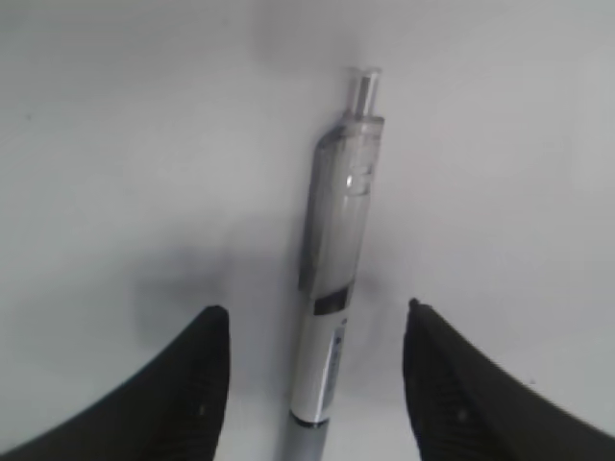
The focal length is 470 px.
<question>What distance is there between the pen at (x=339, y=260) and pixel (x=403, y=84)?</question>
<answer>Estimated: 1.8in.</answer>
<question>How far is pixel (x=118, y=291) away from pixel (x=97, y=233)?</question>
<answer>Approximately 0.7in.</answer>
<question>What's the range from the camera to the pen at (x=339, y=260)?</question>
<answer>It's 4.7in away.</answer>
